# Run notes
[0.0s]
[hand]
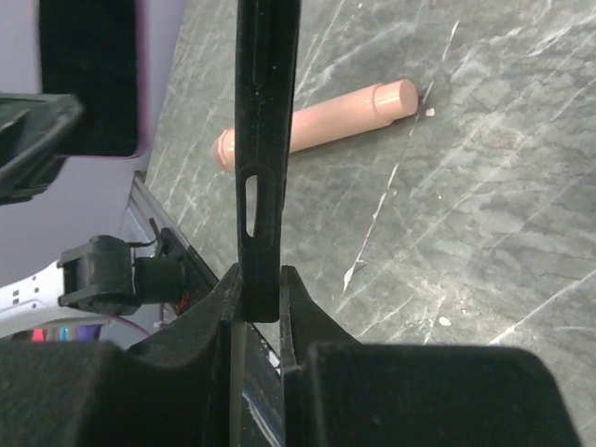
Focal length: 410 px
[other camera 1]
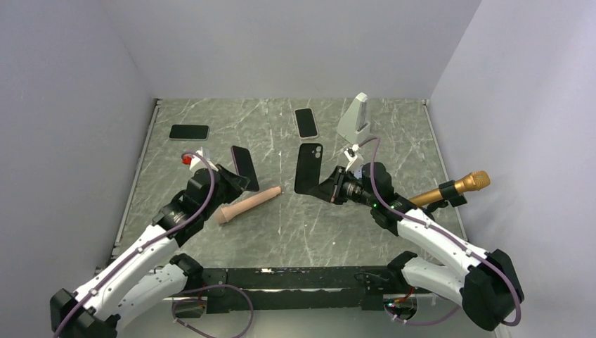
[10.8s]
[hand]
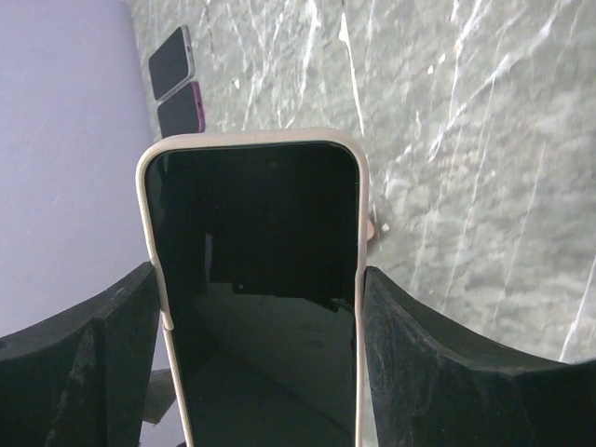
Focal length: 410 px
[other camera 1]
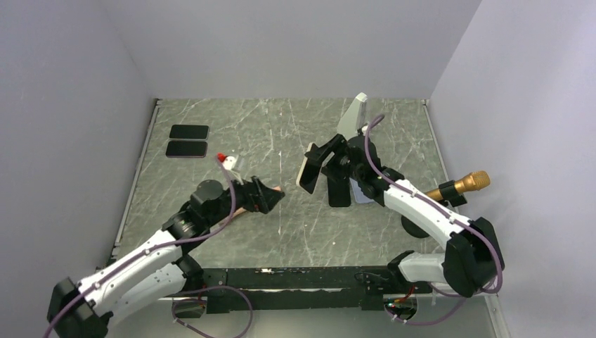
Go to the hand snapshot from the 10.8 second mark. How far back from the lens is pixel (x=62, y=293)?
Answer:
26.3 inches.
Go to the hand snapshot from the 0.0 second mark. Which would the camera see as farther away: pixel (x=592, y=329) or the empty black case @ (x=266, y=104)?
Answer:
Pixel (x=592, y=329).
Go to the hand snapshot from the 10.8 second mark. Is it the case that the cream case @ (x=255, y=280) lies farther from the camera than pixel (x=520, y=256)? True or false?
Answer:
False.
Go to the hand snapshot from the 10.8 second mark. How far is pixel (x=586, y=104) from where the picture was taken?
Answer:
8.3 inches.
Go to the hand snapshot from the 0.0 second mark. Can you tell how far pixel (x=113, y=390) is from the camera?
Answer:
1.5 inches.
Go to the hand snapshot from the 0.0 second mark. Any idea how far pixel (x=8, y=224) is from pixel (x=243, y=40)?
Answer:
29.7 inches.
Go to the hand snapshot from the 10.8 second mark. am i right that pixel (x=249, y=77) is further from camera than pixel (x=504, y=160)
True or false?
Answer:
True.
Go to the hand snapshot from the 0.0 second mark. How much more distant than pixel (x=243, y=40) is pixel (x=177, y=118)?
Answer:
21.4 inches.
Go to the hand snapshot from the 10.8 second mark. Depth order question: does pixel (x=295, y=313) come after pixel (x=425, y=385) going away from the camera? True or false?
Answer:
True.
